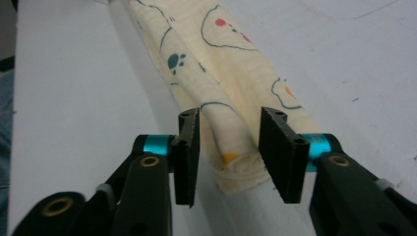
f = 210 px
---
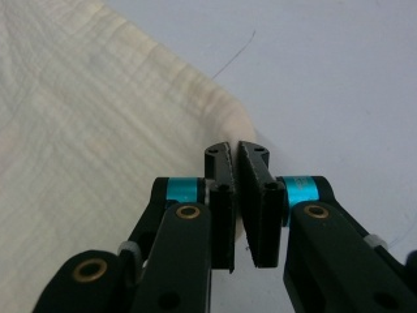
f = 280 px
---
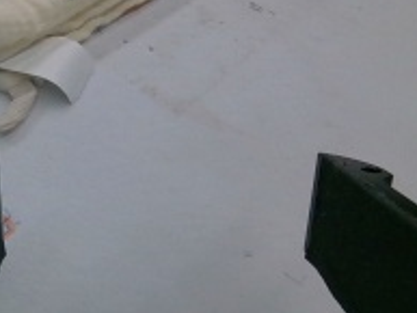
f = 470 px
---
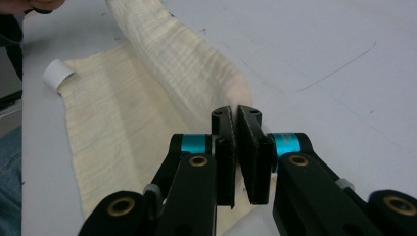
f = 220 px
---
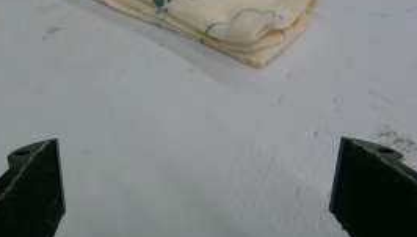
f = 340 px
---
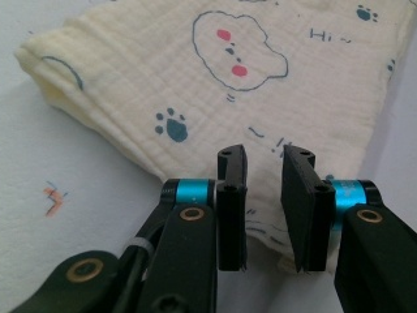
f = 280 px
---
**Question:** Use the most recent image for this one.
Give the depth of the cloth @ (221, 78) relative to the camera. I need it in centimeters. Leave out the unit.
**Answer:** 13.6

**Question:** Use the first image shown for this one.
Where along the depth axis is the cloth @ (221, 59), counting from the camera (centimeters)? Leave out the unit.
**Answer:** 15.5

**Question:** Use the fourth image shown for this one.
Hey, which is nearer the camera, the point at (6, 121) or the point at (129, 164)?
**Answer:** point at (129, 164)

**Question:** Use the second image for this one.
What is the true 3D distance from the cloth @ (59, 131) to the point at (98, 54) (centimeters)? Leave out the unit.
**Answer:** 6.4

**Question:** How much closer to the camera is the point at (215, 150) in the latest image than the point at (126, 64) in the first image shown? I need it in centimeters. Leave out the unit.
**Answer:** 7.7

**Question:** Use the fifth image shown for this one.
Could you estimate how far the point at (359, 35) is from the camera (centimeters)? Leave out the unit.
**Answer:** 22.6

